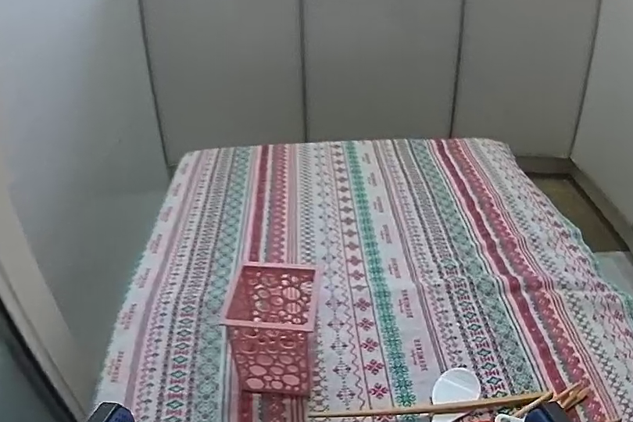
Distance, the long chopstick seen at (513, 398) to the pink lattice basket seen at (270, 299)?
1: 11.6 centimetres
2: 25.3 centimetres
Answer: 2
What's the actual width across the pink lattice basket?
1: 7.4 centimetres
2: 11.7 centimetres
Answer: 1
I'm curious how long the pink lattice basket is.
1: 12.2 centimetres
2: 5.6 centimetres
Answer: 1
